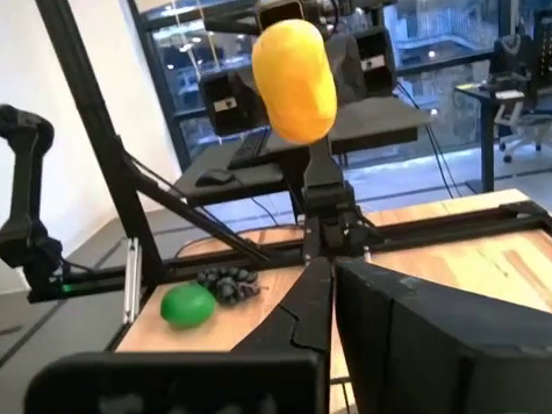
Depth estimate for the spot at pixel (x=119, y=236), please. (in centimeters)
Approx. 341.2 centimeters.
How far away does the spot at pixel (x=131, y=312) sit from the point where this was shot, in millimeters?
Approx. 671 millimeters.
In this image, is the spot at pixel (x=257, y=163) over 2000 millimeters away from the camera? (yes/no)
No.
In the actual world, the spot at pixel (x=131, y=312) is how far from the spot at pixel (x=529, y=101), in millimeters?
Approx. 2264 millimeters.
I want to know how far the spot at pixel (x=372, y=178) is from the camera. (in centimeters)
Approx. 334.9 centimeters.
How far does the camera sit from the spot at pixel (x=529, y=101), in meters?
Approx. 1.996 meters.
